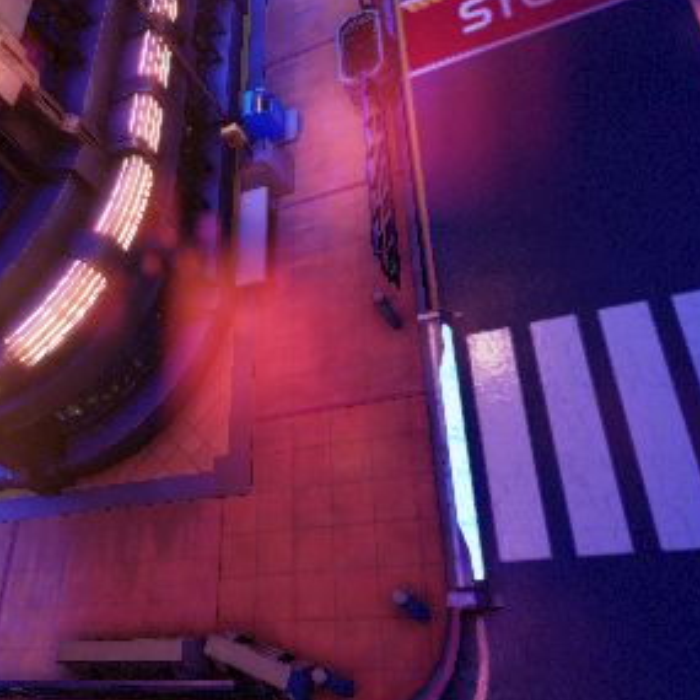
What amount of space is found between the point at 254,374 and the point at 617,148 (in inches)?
308

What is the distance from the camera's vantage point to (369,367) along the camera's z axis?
48.3 ft

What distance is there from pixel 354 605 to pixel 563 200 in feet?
25.9

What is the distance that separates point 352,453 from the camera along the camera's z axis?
1409 cm

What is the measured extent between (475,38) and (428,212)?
472 centimetres

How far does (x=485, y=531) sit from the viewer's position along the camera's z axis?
12984mm

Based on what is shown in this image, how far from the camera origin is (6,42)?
10514 mm

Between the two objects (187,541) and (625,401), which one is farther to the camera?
(187,541)

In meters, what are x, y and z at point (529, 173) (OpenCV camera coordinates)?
(3.26, -3.43, 15.63)

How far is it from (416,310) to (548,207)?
303cm

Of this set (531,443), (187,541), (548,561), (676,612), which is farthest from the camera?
(187,541)

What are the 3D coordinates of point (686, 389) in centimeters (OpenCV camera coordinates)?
(469, 44, 1293)

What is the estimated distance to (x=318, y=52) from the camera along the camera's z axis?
63.5 ft

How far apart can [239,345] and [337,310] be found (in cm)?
214

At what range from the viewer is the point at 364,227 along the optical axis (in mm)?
16247

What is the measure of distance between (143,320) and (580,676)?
897cm

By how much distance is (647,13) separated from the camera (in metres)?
16.3

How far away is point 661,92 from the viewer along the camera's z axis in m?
15.4

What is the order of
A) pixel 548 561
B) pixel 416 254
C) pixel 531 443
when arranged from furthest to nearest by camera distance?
1. pixel 416 254
2. pixel 531 443
3. pixel 548 561

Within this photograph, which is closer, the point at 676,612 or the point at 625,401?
the point at 676,612

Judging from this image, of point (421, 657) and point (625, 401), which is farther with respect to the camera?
point (625, 401)

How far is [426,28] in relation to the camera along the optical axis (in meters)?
18.6

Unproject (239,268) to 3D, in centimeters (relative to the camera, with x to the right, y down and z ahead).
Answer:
(-230, -169, 1598)
